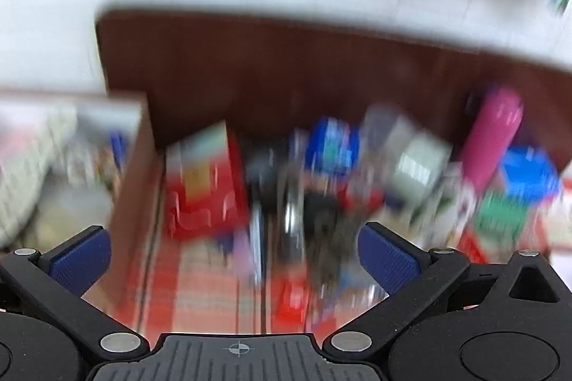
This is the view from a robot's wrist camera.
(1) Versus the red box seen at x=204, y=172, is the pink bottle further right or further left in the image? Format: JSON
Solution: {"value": "right"}
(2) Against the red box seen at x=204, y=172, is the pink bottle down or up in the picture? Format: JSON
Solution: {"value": "up"}
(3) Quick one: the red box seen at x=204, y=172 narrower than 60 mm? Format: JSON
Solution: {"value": false}
